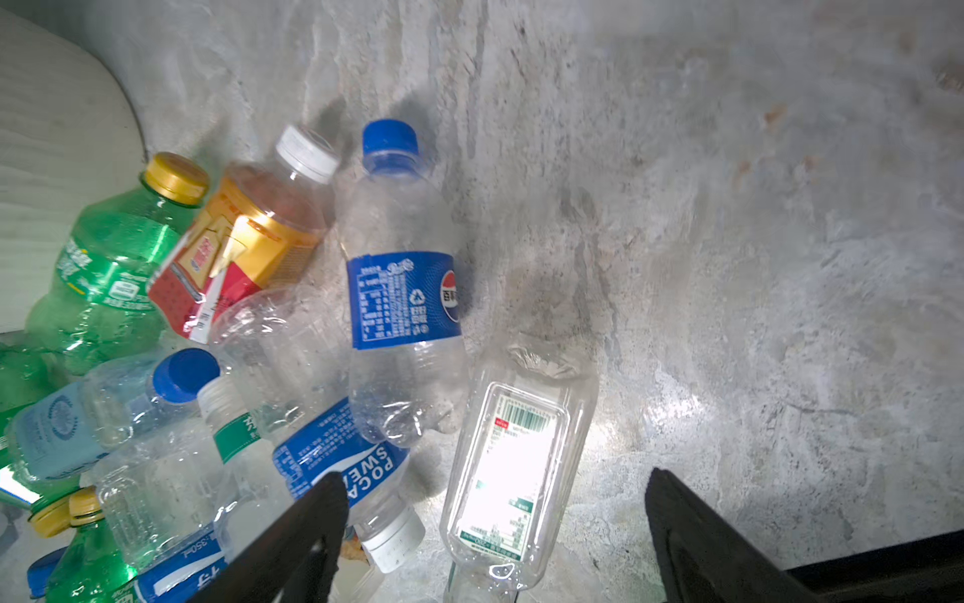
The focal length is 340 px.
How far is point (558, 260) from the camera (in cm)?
19.6
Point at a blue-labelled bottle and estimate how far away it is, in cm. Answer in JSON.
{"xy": [396, 229], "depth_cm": 16.7}
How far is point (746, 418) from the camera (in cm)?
17.9
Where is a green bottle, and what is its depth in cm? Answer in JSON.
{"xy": [95, 321], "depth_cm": 22.1}
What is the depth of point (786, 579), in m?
0.060
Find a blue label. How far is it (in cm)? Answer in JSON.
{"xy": [403, 294], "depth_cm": 16.2}
